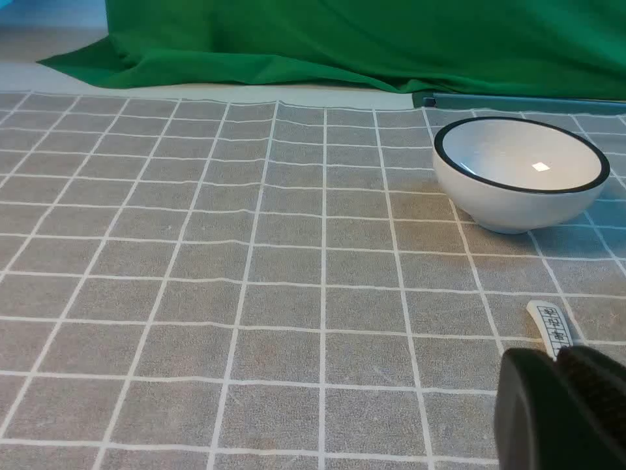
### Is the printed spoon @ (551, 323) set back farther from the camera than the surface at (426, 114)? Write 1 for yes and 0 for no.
0

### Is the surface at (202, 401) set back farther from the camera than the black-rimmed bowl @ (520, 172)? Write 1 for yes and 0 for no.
0

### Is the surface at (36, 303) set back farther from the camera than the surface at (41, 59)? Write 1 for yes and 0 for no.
0

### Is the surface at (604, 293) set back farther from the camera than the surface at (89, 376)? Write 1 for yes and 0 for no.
1

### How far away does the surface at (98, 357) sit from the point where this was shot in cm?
31.3 centimetres.

